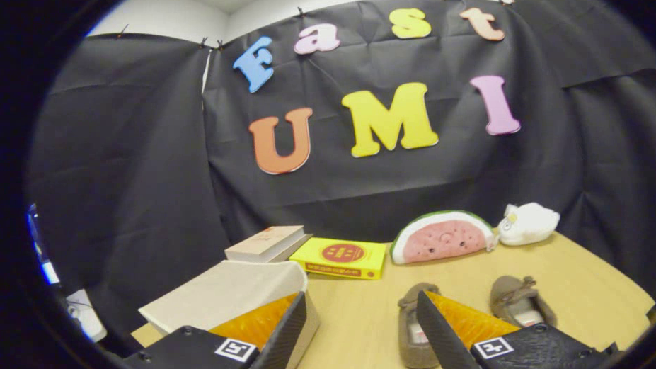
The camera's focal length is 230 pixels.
Camera-to-pixel (383, 303) range?
430mm
does pixel (226, 145) sit further than 2600mm away from the lens
Answer yes or no.
no
Find which of pixel (538, 284) and pixel (262, 157) lies farther from the camera.
pixel (262, 157)
